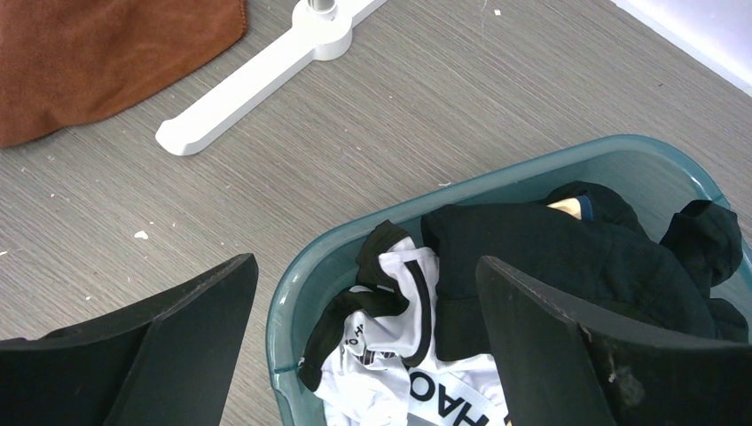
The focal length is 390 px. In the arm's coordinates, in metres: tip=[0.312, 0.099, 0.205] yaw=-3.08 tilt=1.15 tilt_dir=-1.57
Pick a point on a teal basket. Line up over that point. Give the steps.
Teal basket: at (630, 163)
Spot straight below the gripper: (342, 292)
Gap right in the image ≈ 0.231 m
Gap up in the image ≈ 0.103 m
Image right, in the arm's axes = (cos(yaw), sin(yaw)) = (cos(-3.08), sin(-3.08)) = (-0.998, -0.062)
Image up, in the arm's axes = (-sin(yaw), cos(yaw)) = (0.062, -0.998)
Move = gap right × image right + gap up × image up = 0.231 × (-0.998, -0.062) + 0.103 × (0.062, -0.998) = (-0.224, -0.117) m
Target = tip + move = (0.312, 0.099) + (-0.224, -0.117) = (0.088, -0.018) m
Distance to move = √((-0.224)² + (-0.117)²) = 0.253 m
Lined up before moving (within 0.02 m)? 0.253 ≥ 0.02, so no
